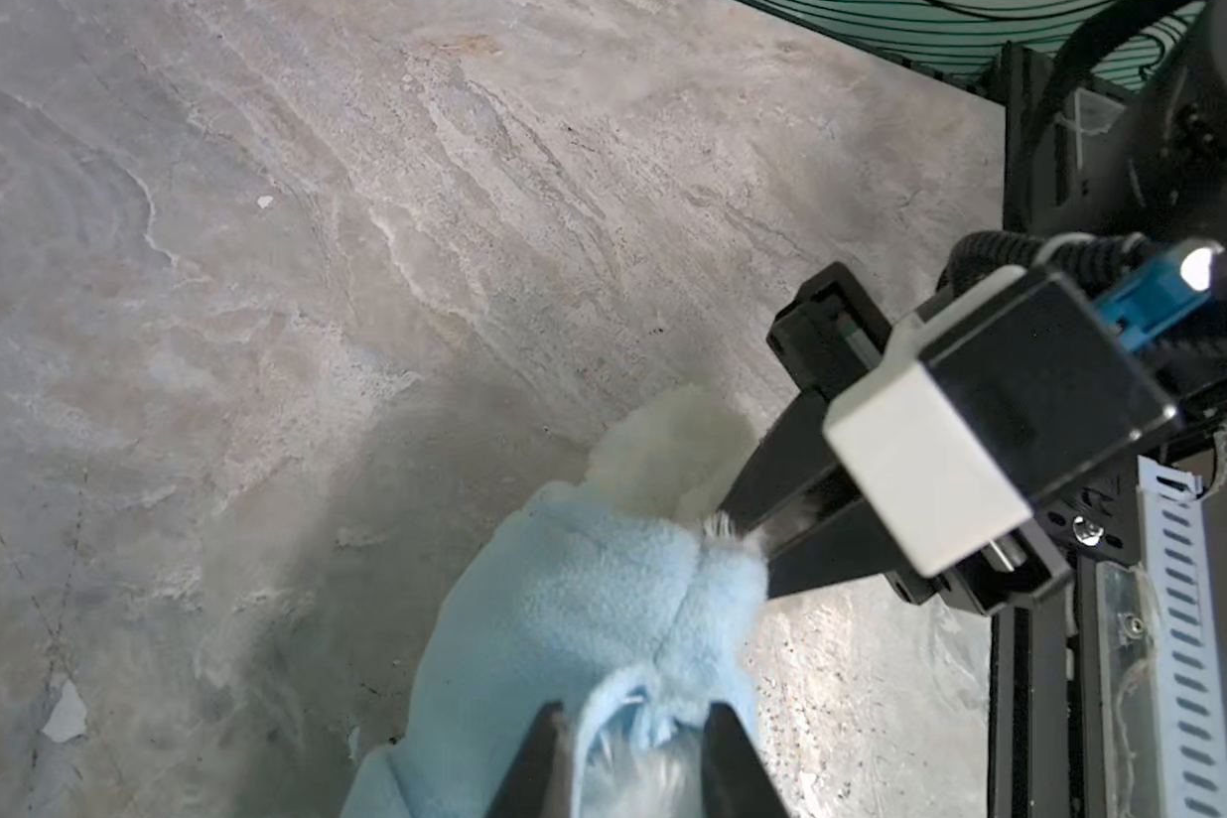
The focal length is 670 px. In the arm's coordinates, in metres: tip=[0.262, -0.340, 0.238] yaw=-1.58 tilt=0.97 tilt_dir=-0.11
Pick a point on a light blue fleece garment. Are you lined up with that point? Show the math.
Light blue fleece garment: at (598, 611)
Spot straight below the gripper: (594, 733)
Gap right in the picture ~ 0.003 m
Gap up in the picture ~ 0.025 m
Picture right, in the arm's axes = (cos(yaw), sin(yaw)) = (cos(-1.58), sin(-1.58)) = (-0.009, -1.000)
Picture up, in the arm's axes = (-sin(yaw), cos(yaw)) = (1.000, -0.009)
Move = gap right * picture right + gap up * picture up = 0.003 * (-0.009, -1.000) + 0.025 * (1.000, -0.009) = (0.025, -0.003) m
Goal = tip + move = (0.262, -0.340) + (0.025, -0.003) = (0.287, -0.343) m
Length of the move = sqrt(0.025**2 + (-0.003)**2) = 0.025 m
Lined up (within 0.02 m)? 0.025 >= 0.02, so no
